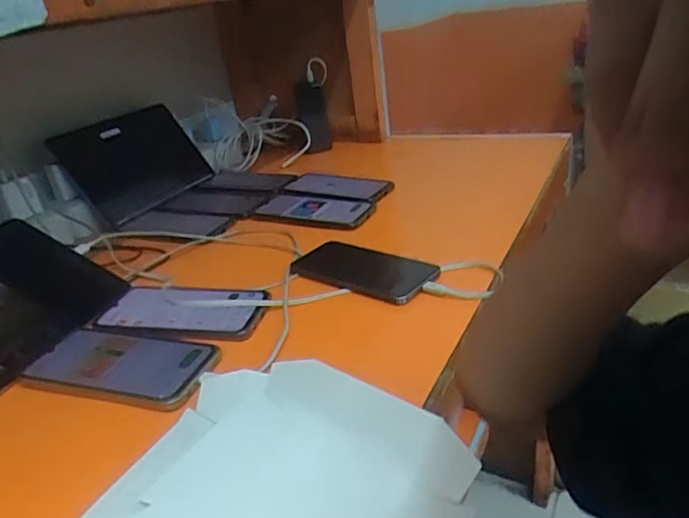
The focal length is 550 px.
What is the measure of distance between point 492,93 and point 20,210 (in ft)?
2.933

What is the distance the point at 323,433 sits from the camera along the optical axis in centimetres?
36.9

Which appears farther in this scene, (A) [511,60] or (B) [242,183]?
(A) [511,60]

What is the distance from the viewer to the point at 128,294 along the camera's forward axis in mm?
592

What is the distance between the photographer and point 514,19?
3.350ft

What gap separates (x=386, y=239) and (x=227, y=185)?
0.991 feet

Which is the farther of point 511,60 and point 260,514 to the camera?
point 511,60

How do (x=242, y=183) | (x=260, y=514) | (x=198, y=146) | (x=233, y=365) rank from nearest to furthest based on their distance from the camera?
1. (x=260, y=514)
2. (x=233, y=365)
3. (x=242, y=183)
4. (x=198, y=146)

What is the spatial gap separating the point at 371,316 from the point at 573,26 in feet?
3.010

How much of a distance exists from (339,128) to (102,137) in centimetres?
45.6

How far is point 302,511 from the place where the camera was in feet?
1.095

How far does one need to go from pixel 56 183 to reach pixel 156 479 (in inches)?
22.55

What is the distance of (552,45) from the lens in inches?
45.17

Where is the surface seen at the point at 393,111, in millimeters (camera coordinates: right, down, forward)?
(91, -273, 1019)

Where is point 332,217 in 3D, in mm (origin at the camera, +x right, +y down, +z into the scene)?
(-16, -56, 744)

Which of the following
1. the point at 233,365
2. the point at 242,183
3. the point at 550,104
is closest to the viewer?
the point at 233,365

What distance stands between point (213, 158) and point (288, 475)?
0.763 meters

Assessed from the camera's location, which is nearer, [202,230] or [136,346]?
[136,346]

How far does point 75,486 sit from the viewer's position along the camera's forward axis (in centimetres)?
41.7

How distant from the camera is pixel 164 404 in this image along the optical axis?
17.37 inches

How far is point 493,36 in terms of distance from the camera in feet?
3.360

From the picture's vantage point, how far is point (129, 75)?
101.1 cm

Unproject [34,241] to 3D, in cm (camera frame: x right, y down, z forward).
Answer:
(-34.4, -1.9, 61.1)
